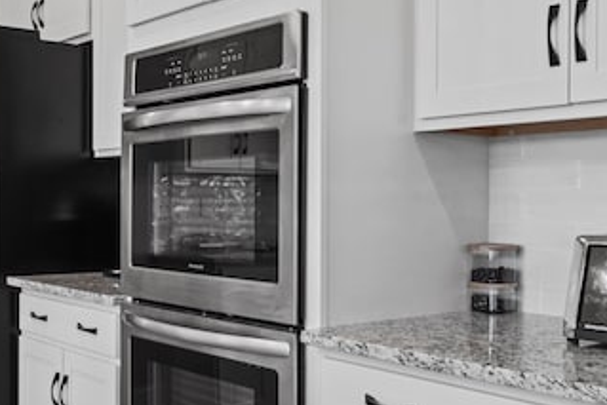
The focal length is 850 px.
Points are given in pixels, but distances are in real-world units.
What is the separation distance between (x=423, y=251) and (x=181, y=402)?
0.76 m

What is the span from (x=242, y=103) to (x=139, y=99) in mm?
487

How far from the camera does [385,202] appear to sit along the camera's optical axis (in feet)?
6.89

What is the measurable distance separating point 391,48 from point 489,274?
64 centimetres

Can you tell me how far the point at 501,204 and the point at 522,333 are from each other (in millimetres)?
490

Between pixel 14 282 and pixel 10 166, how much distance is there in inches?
16.7

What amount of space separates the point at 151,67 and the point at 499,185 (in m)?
1.03

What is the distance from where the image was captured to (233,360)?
211cm

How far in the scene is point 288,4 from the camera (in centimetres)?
205

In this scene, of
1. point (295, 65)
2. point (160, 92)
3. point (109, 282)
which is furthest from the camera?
point (109, 282)

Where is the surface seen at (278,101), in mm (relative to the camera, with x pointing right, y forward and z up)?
(-60, 2009, 237)

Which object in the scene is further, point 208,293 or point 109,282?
point 109,282

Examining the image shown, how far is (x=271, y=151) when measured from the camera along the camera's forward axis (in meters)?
2.03

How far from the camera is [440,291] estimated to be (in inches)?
87.8

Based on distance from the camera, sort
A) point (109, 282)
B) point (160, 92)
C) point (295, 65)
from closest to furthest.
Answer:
point (295, 65) < point (160, 92) < point (109, 282)

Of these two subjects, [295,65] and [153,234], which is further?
[153,234]

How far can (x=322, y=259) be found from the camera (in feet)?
6.39

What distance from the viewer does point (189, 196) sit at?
2.28m

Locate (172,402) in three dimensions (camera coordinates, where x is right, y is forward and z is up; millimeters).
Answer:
(-361, 2314, -549)

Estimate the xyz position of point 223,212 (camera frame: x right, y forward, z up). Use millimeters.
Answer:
(-205, 2165, -24)

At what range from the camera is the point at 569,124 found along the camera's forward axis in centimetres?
214

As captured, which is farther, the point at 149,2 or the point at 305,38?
the point at 149,2

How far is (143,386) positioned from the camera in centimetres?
241
